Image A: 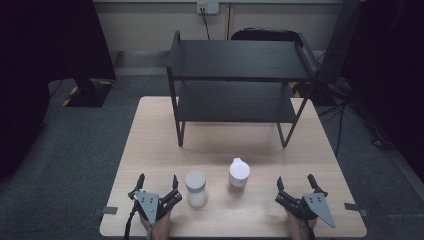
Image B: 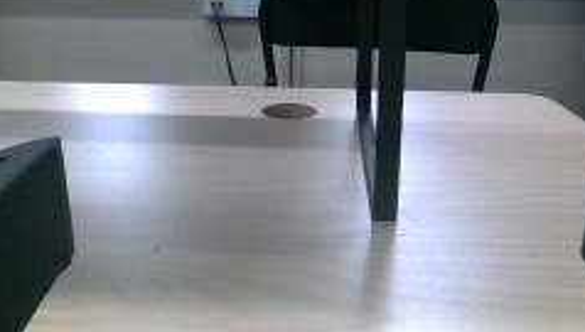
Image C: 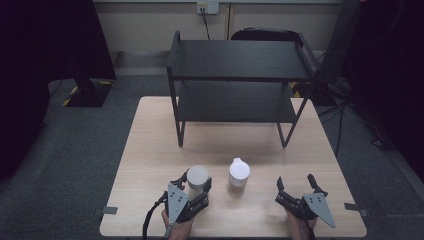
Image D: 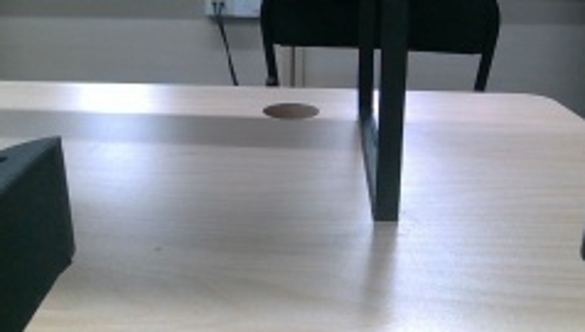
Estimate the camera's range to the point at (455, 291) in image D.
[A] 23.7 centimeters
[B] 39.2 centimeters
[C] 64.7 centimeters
A

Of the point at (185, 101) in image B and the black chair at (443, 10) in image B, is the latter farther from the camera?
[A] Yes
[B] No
A

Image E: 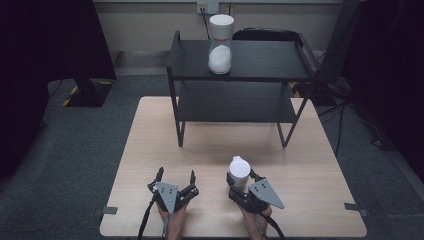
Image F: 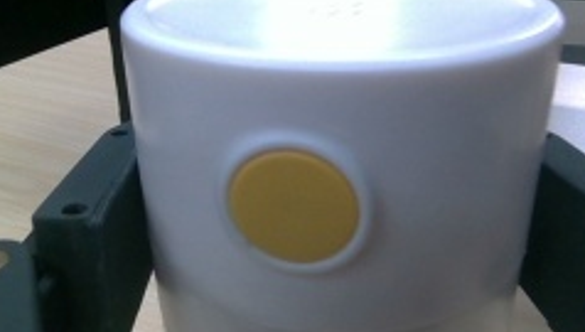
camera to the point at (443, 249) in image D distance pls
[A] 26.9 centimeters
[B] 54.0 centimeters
A

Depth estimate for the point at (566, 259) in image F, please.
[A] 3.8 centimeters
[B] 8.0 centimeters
B

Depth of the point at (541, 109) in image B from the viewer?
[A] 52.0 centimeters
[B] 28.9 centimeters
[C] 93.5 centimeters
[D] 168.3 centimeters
A

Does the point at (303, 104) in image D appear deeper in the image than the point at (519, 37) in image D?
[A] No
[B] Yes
A

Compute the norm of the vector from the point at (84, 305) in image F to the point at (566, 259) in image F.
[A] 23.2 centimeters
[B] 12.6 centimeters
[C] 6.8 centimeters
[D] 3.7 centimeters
C

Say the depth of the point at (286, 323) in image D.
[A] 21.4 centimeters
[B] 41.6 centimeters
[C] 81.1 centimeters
A

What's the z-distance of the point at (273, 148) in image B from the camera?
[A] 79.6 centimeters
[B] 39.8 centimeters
B

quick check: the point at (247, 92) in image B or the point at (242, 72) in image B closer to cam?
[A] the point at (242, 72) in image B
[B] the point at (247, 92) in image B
B

